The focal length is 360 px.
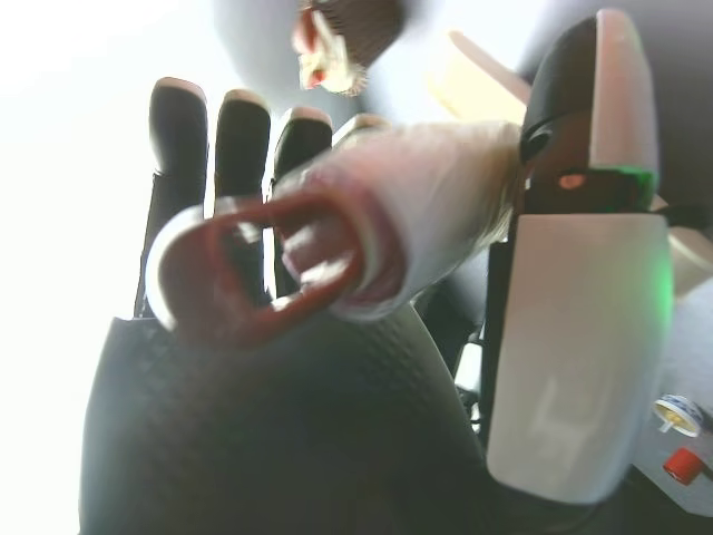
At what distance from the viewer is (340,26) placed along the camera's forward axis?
0.23 m

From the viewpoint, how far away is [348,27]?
0.778 feet

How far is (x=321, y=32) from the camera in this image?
0.24 meters
